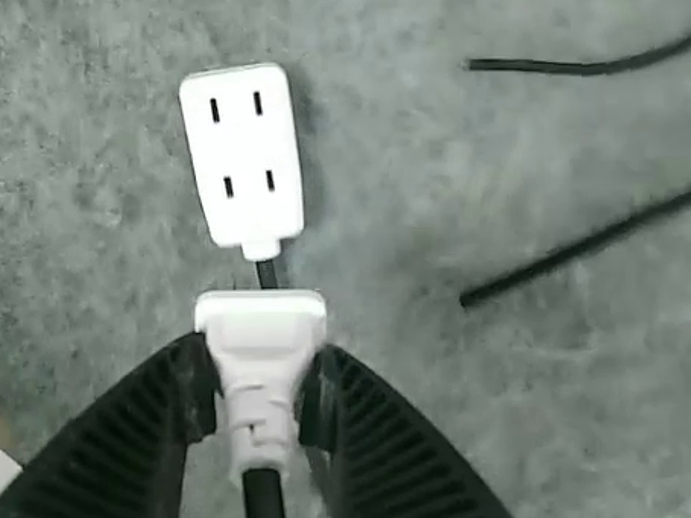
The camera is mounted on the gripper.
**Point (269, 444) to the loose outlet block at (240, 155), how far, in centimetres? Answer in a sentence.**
Between point (269, 444) and the loose outlet block at (240, 155), the distance is 10.0 centimetres.

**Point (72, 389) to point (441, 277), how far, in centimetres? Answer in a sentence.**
Between point (72, 389) and point (441, 277), the distance is 13.4 centimetres.

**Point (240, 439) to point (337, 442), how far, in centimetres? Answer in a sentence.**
Between point (240, 439) and point (337, 442), the distance is 2.1 centimetres.

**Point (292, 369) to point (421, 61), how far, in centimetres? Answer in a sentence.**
Between point (292, 369) and point (421, 61), the distance is 12.4 centimetres.

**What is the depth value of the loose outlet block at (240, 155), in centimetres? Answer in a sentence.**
The loose outlet block at (240, 155) lies at roughly 19.5 centimetres from the camera.

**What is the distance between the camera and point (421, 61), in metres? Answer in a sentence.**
The depth of point (421, 61) is 0.214 metres.

